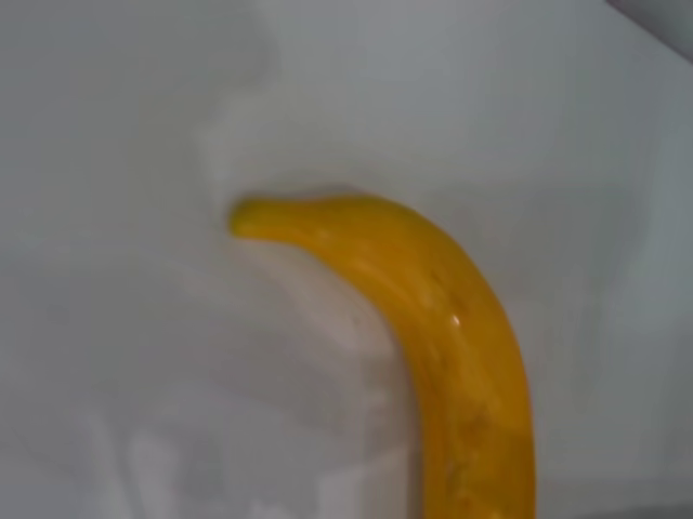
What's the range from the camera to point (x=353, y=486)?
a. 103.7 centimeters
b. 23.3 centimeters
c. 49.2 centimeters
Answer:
b.
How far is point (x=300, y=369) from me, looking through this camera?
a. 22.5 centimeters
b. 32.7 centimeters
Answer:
a.
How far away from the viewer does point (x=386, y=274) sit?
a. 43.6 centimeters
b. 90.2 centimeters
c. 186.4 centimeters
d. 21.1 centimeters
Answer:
d.
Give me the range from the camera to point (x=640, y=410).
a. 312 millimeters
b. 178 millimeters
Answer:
a.
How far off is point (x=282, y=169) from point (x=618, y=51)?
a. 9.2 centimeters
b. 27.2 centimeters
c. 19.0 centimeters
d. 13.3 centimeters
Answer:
c.
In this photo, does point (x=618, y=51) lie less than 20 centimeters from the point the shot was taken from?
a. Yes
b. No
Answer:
b.
